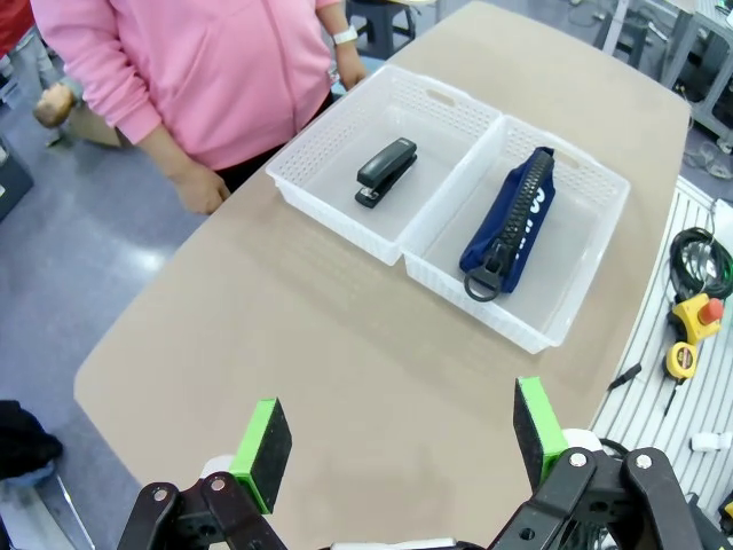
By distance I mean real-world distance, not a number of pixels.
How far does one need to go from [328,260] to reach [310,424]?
0.215m

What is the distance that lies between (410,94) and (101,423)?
0.689 meters

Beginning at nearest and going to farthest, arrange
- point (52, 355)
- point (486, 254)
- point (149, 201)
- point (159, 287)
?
point (486, 254), point (159, 287), point (52, 355), point (149, 201)

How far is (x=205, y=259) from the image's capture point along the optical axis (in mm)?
565

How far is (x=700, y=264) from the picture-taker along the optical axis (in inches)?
25.60

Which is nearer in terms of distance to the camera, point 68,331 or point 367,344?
point 367,344

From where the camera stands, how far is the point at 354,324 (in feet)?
1.680

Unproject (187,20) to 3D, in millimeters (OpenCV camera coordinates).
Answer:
(-270, -390, 493)

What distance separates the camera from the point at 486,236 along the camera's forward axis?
0.507 meters

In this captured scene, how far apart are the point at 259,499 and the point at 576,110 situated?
80.6 centimetres

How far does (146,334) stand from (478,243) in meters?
0.462

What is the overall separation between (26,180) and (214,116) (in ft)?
7.605

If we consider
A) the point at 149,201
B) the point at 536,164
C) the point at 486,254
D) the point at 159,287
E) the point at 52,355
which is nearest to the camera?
the point at 486,254

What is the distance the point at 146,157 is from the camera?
1.946 metres

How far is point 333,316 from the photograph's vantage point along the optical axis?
0.519 meters

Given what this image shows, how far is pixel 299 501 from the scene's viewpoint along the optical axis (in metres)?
0.421

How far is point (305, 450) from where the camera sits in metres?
0.447

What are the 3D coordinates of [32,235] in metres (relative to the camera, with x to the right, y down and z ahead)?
(-1.912, -0.264, 1.809)

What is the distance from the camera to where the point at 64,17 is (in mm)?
392

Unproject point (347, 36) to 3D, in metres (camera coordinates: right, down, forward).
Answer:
(-0.044, -0.514, 0.766)

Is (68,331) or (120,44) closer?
(120,44)

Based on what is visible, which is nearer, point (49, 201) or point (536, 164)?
point (536, 164)

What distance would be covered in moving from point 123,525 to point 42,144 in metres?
2.523
